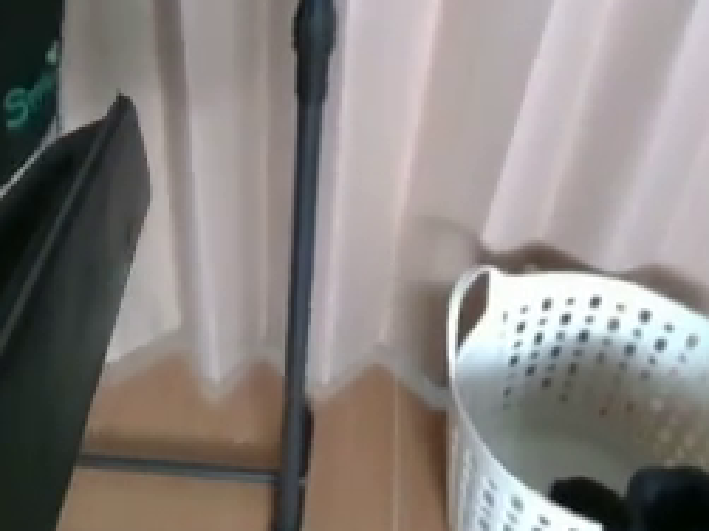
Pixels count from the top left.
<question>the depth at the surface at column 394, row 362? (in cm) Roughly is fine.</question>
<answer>148</answer>
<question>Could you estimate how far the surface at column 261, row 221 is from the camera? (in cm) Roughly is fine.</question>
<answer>125</answer>
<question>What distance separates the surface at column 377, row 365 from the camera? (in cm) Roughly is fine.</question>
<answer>149</answer>
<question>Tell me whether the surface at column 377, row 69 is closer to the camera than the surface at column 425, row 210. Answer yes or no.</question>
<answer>Yes.</answer>
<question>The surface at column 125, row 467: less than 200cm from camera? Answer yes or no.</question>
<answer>Yes.</answer>
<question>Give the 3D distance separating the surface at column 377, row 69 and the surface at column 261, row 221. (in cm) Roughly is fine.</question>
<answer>33</answer>
